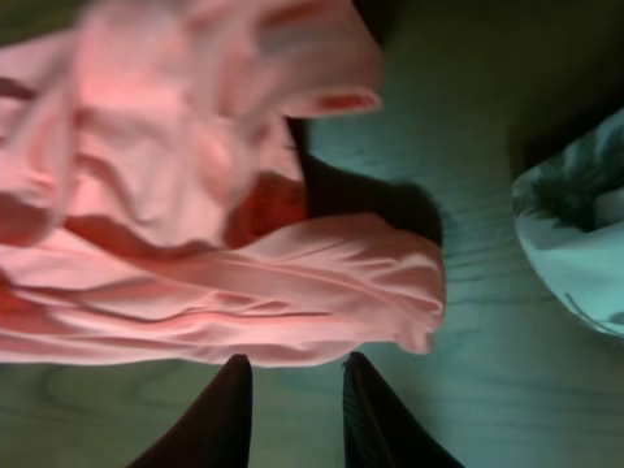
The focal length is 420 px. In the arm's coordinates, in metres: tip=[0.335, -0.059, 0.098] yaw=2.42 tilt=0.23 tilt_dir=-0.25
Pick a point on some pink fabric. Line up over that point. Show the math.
Pink fabric: pixel (103, 241)
Where the gripper would land: (349, 188)
Gap right in the picture ≈ -0.128 m
Gap up in the picture ≈ -0.041 m
Picture right, in the arm's axes = (cos(yaw), sin(yaw)) = (cos(2.42), sin(2.42)) = (-0.751, 0.661)
Picture up, in the arm's axes = (-sin(yaw), cos(yaw)) = (-0.661, -0.751)
Move = gap right × picture right + gap up × picture up = -0.128 × (-0.751, 0.661) + (-0.041) × (-0.661, -0.751) = (0.123, -0.054) m
Target = tip + move = (0.335, -0.059) + (0.123, -0.054) = (0.458, -0.113) m
Distance to move = √(0.123² + (-0.054)²) = 0.134 m
Lined up already (within 0.02 m)? 0.134 ≥ 0.02, so no
